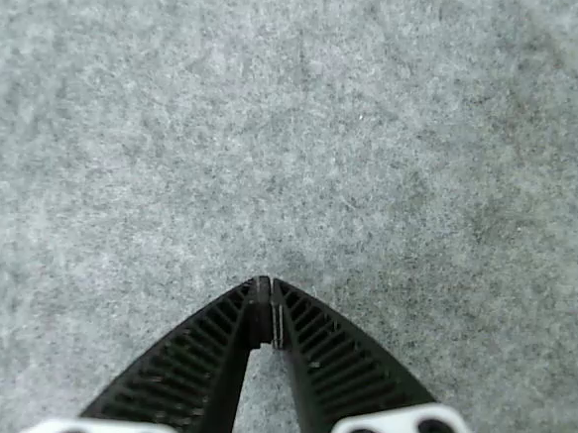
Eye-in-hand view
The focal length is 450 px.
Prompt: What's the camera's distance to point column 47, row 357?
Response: 0.169 m.

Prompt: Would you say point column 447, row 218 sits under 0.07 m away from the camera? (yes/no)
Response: No.

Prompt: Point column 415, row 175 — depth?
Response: 0.166 m.

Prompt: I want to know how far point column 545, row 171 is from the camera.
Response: 0.163 m.

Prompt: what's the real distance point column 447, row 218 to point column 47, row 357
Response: 0.157 m.

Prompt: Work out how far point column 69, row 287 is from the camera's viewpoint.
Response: 0.171 m.

